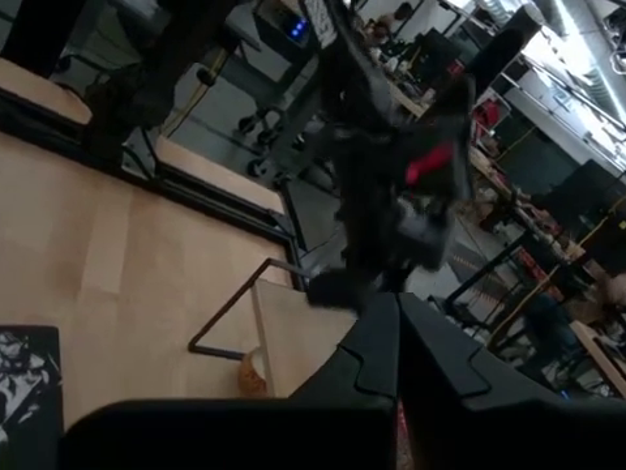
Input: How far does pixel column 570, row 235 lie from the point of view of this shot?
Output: 92.3 in.
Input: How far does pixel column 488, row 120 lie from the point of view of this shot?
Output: 199.8 in.
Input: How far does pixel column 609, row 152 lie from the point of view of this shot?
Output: 185.4 in.
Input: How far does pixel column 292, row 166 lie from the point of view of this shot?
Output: 115.7 in.
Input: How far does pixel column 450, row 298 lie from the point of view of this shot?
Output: 123.0 in.
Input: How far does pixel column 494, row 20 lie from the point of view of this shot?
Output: 172.8 in.
